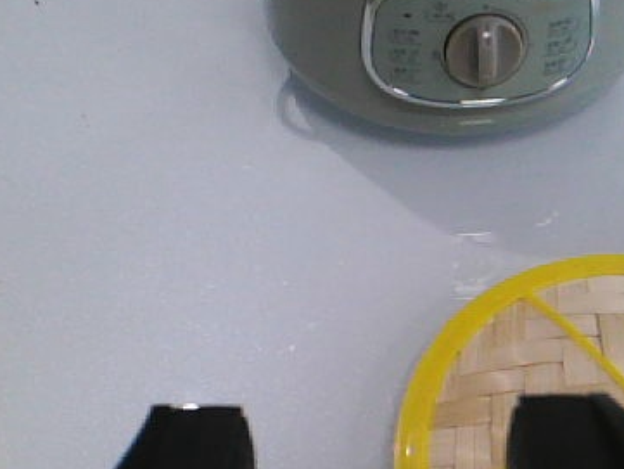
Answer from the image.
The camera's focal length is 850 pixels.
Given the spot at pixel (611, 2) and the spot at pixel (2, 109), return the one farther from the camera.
I'd go with the spot at pixel (2, 109).
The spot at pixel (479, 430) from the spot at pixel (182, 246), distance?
Just about 7.9in.
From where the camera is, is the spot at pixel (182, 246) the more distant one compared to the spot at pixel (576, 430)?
yes
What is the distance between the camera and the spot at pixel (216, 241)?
The camera is 18.7in from the spot at pixel (216, 241).
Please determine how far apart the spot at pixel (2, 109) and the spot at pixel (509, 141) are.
Looks like 12.8in.
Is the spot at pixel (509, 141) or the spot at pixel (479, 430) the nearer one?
The spot at pixel (479, 430).
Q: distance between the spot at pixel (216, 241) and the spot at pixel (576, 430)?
approx 15.1in
